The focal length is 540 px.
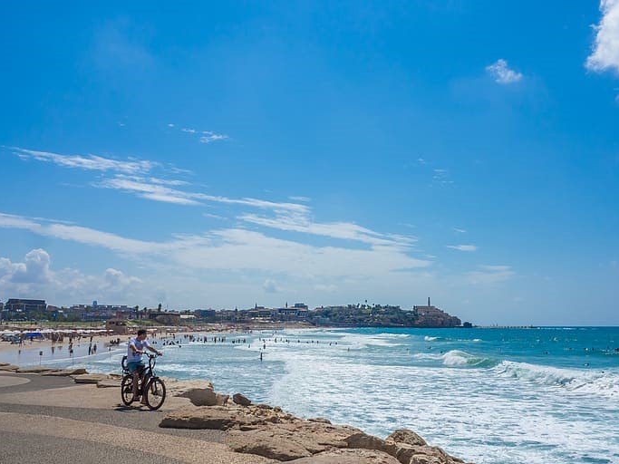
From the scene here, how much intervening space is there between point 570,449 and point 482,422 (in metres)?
3.43

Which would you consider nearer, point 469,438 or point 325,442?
point 325,442

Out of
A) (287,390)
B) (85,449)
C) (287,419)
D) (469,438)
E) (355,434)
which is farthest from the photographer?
(287,390)

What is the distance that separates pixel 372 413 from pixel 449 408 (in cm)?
327

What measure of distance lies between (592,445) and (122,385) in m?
11.5

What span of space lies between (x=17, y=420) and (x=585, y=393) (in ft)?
75.1

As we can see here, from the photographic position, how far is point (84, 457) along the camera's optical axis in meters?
7.07

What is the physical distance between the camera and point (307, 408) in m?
18.6

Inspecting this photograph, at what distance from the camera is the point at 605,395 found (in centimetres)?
2329

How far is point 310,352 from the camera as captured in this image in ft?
194

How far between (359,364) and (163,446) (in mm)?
32258

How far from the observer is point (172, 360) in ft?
146

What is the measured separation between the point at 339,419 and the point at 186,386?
5214mm

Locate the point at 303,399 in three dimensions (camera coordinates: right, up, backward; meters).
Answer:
(-0.24, -6.42, -20.86)

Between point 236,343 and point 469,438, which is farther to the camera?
point 236,343

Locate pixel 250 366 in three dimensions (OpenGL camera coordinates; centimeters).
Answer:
(-408, -940, -3798)

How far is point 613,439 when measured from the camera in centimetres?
1439

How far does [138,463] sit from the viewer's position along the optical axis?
6.74m

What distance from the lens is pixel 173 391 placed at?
42.6 ft

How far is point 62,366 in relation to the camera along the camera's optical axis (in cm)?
3488

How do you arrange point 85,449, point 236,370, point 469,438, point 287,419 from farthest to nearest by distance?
point 236,370 → point 469,438 → point 287,419 → point 85,449

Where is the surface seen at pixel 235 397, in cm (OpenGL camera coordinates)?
(-195, -438, -1441)

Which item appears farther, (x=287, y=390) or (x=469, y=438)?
(x=287, y=390)
